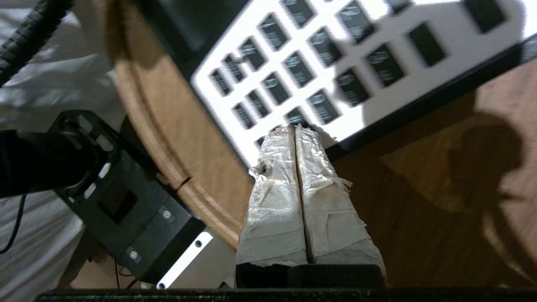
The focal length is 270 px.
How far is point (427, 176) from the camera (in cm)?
15.2
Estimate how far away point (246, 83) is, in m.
0.139
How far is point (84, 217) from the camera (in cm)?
44.7
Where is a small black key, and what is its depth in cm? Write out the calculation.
Location: (381, 60)
Edge pixels: (375, 50), (395, 82)
Size in pixels = sqrt((395 - 375)^2 + (82 - 50)^2) = 38 px
True size: about 1.5 cm
Depth = focal length * true size / size in pixels = 270 * 1.5 / 38 = 10.7 cm
